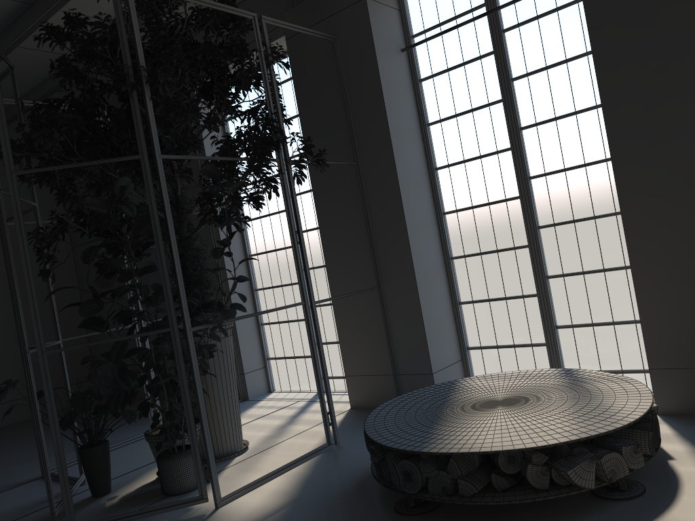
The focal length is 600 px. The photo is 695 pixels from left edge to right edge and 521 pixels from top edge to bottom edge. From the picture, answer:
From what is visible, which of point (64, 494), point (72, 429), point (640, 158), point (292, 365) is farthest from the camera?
point (292, 365)

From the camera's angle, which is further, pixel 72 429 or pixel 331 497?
pixel 72 429

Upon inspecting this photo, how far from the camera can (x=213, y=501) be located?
3.92 meters

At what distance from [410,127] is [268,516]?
3486mm

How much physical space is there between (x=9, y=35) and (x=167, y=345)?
4.02 metres

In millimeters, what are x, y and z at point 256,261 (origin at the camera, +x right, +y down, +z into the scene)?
(-1091, 12, 7246)

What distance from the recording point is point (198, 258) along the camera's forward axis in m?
5.03

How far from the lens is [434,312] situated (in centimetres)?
532

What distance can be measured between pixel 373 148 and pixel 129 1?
7.54 feet

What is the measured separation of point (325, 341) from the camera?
6685 millimetres

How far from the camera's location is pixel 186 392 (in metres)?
3.75

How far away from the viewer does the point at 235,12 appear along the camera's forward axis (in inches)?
177

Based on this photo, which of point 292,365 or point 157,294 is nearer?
point 157,294

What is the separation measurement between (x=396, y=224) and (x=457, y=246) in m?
0.68

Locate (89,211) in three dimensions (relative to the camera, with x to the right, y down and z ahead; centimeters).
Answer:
(-183, -35, 426)

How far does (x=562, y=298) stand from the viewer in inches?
196

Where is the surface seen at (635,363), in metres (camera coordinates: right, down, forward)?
(2.24, 0.80, 4.67)

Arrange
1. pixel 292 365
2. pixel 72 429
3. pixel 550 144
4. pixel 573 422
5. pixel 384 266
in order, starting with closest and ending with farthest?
pixel 573 422 < pixel 72 429 < pixel 550 144 < pixel 384 266 < pixel 292 365

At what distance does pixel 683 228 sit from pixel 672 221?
0.25 ft

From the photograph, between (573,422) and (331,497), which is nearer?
(573,422)

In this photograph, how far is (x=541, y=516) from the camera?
115 inches

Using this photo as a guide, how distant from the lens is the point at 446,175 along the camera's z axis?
5.53 m

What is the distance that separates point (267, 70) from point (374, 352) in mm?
2631
